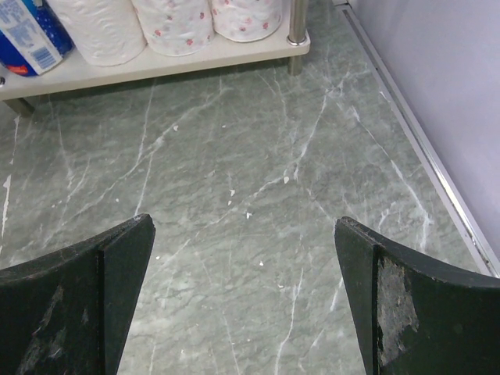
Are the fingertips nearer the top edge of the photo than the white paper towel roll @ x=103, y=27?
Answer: no
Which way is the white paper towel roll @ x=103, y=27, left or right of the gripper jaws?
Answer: left
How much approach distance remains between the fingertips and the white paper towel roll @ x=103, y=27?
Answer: 33.9 cm
